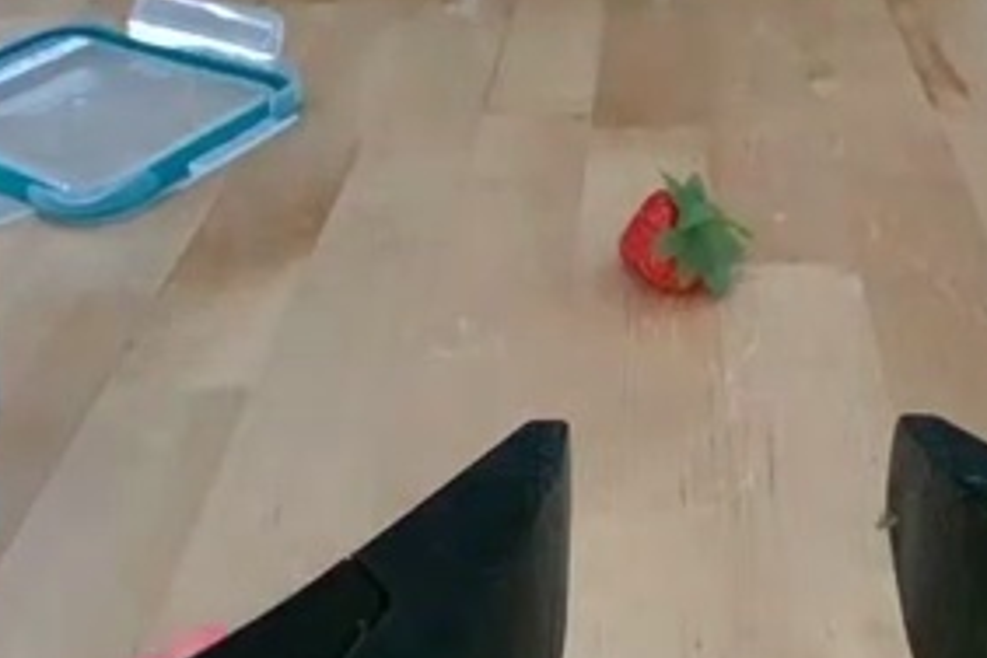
What's the depth of the strawberry @ (684, 239) in this frame? Round it. Reply in plain English.
Answer: The distance between the lens and the strawberry @ (684, 239) is 14 inches.
